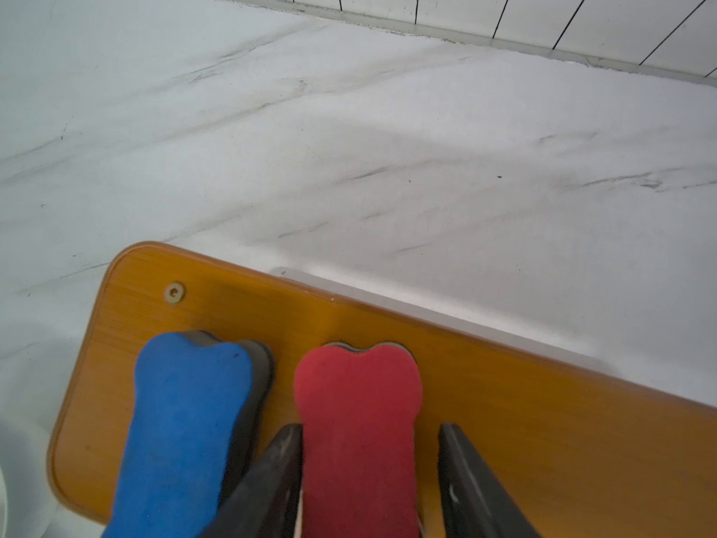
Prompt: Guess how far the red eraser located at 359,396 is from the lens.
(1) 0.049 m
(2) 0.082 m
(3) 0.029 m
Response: (2) 0.082 m

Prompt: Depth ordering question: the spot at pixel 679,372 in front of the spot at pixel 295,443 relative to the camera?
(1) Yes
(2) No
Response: (2) No

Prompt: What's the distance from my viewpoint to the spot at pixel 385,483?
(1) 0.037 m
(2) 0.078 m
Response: (2) 0.078 m

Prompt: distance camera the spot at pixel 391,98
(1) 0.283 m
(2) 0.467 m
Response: (1) 0.283 m

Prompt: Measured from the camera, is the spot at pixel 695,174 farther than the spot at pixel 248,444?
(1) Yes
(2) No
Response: (1) Yes

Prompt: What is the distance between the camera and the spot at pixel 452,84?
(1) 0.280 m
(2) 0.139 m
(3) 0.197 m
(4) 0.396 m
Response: (1) 0.280 m

